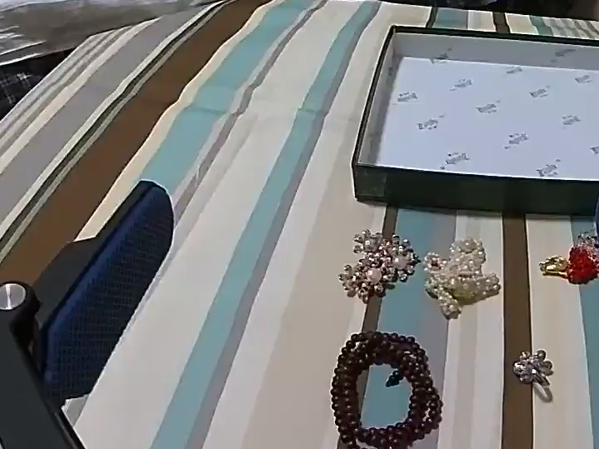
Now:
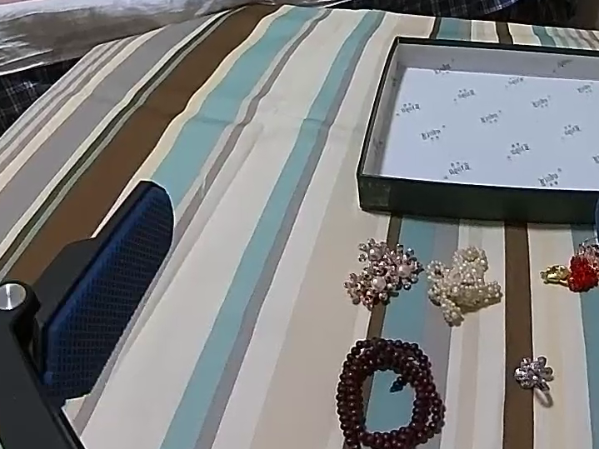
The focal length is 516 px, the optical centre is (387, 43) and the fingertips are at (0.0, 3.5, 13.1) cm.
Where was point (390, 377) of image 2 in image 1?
[386, 371]
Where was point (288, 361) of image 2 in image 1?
[282, 356]
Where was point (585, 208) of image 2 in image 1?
[584, 199]
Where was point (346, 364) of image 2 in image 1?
[341, 358]
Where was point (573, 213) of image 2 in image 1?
[572, 204]
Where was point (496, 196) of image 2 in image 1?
[495, 186]
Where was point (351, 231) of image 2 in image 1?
[346, 222]
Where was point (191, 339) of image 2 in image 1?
[183, 333]
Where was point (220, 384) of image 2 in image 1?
[212, 379]
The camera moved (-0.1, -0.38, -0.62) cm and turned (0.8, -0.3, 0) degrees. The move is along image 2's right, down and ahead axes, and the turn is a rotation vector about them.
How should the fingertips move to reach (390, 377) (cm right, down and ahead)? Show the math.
In image 1: (386, 371)
Lens distortion: too large to triangulate
Depth ≈ 24.5 cm
Right of the camera ≈ 0.2 cm
Down from the camera ≈ 18.7 cm
Offset = (right, down, depth) - fingertips = (0.2, 18.7, 24.5) - (0.0, 3.5, 13.1) = (0.2, 15.2, 11.4) cm
Between the fingers? no
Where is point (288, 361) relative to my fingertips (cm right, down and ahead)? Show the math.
In image 1: (282, 356)
Lens distortion: too large to triangulate
Depth ≈ 25.1 cm
Right of the camera ≈ -5.7 cm
Down from the camera ≈ 18.3 cm
Offset = (right, down, depth) - fingertips = (-5.7, 18.3, 25.1) - (0.0, 3.5, 13.1) = (-5.7, 14.8, 12.0) cm
Between the fingers? no
